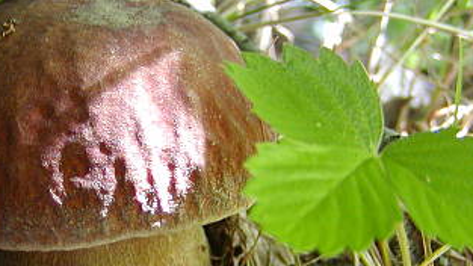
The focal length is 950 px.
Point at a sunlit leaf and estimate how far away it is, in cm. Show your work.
Pixel: (321, 197)
Edges: (251, 177), (399, 216)
Span in the image = sqrt((399 - 251)**2 + (216 - 177)**2) = 153 px
Real span ~ 2.8 cm
Depth = focal length * real span / span in the image = 950 * 2.8 / 153 = 17.4 cm
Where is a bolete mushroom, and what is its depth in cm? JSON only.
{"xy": [82, 171], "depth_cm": 20.7}
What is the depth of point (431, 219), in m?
0.180
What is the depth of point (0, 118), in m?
0.212
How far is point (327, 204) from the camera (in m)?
0.177
